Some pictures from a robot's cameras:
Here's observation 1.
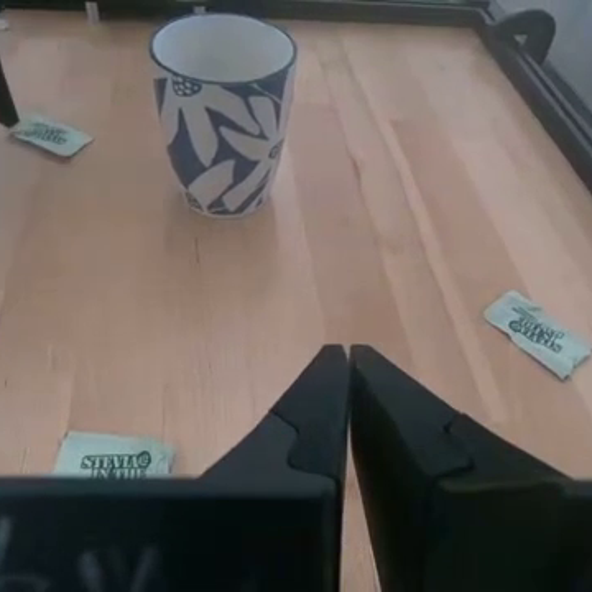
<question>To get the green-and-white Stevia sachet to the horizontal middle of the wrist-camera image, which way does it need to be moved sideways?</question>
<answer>Left</answer>
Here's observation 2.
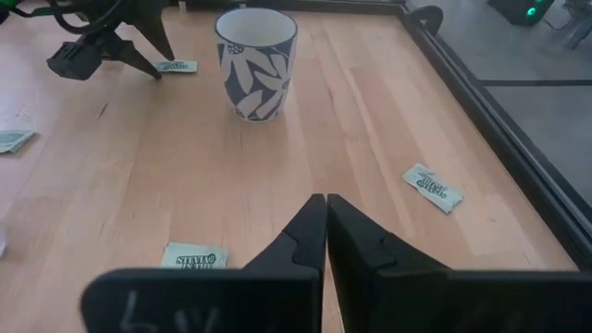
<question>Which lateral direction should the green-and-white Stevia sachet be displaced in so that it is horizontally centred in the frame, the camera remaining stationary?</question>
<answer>Left</answer>
